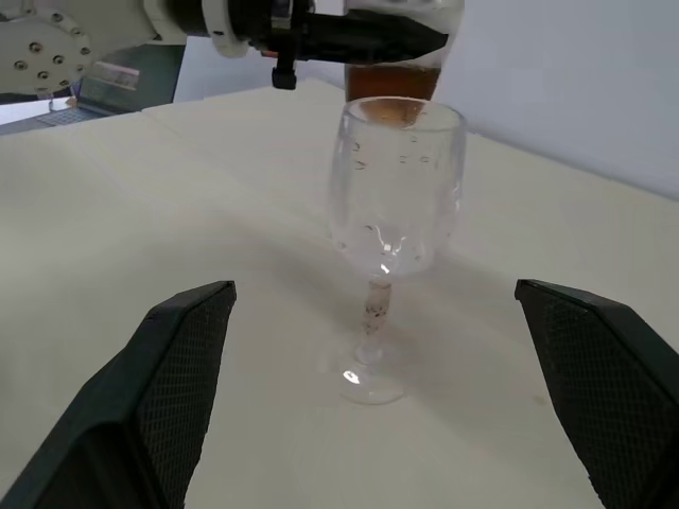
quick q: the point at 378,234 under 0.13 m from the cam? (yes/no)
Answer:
no
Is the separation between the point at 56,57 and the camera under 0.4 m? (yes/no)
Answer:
yes
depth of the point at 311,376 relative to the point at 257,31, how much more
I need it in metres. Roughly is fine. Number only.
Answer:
0.05
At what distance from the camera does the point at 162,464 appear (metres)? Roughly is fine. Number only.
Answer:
0.06
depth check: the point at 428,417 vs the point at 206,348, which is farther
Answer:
point at 428,417
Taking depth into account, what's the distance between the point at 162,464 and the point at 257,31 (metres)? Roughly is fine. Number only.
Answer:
0.22
